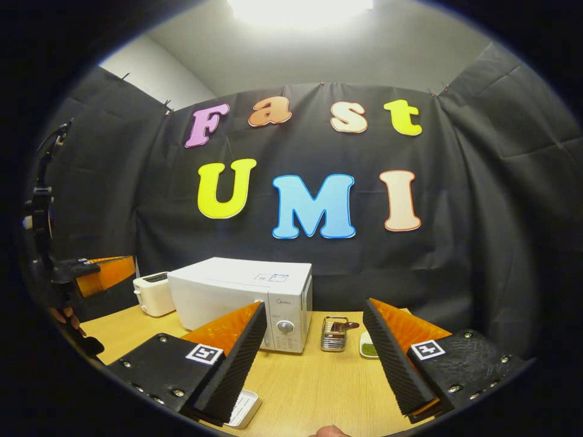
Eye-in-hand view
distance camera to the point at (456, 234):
24.7 in.
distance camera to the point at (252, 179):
34.8 in.
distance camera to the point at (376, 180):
30.4 in.
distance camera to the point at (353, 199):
31.1 in.
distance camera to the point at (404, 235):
28.5 in.
